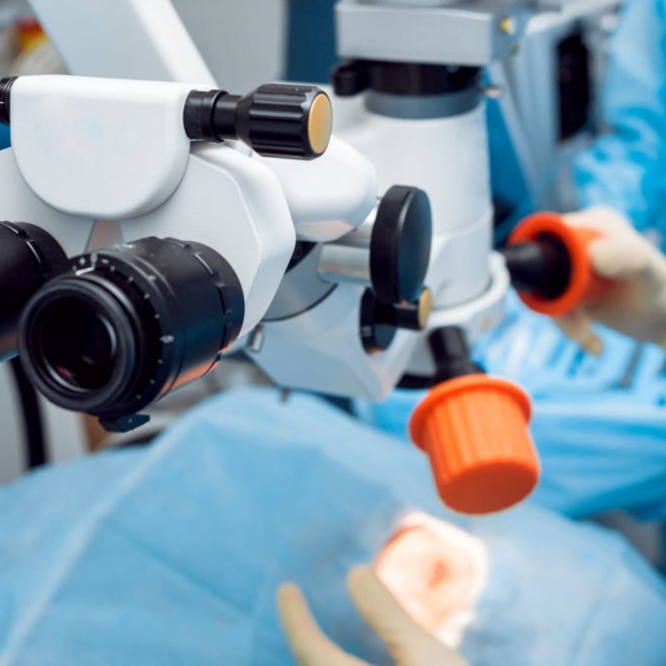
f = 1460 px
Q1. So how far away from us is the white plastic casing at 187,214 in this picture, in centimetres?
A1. Its depth is about 52.7 cm.

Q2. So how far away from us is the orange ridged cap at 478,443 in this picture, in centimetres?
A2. Its depth is about 59.6 cm.

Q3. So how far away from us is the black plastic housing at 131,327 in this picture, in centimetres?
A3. Its depth is about 47.3 cm.

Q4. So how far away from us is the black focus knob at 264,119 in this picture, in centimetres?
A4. Its depth is about 50.8 cm.

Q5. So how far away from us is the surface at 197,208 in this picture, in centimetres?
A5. Its depth is about 52.5 cm.

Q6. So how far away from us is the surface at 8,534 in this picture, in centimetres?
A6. Its depth is about 89.5 cm.

